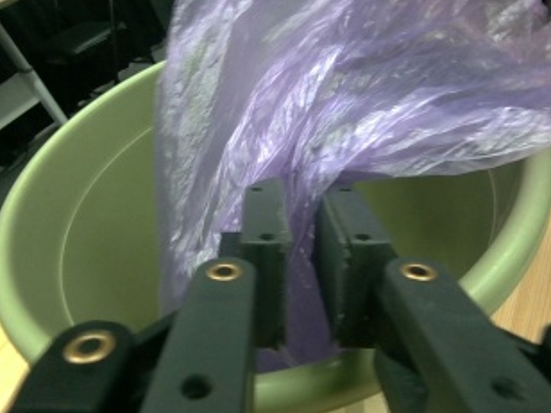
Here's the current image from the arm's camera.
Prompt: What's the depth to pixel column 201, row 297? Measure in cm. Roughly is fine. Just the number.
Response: 6

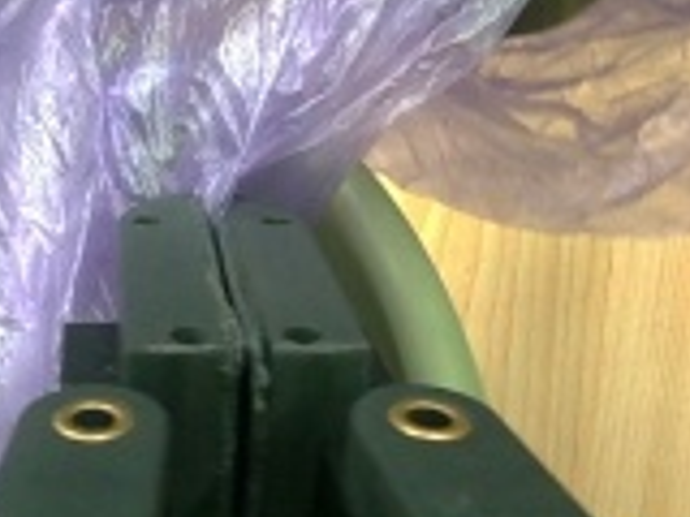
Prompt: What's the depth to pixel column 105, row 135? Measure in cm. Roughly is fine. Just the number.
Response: 10

